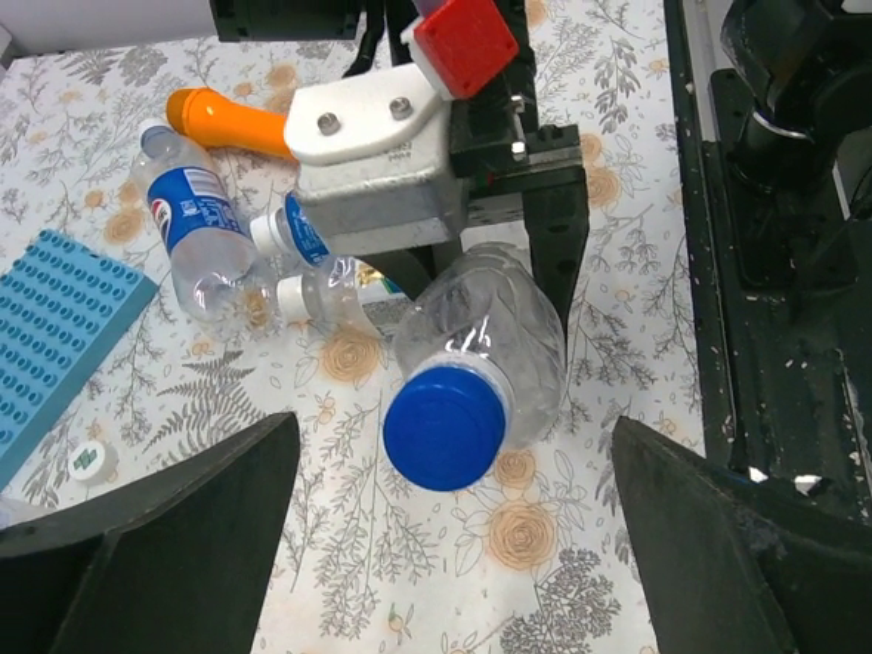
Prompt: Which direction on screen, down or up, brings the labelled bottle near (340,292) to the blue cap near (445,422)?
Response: down

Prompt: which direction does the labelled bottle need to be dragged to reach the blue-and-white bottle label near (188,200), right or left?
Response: left

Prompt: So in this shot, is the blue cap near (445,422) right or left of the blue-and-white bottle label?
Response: right

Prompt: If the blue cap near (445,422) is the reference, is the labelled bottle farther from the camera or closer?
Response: farther

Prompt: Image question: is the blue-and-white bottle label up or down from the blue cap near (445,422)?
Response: up

